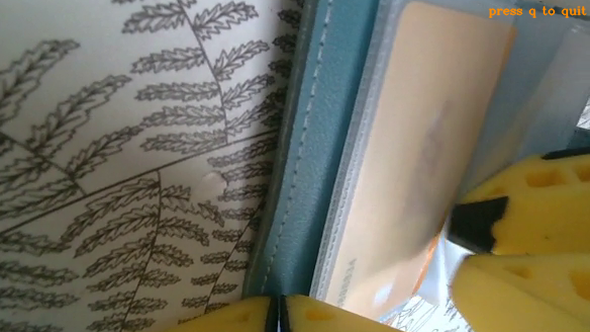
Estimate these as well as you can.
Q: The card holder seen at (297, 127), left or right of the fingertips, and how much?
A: Right by 0.003 m.
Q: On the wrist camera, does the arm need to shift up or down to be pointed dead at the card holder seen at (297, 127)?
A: Up.
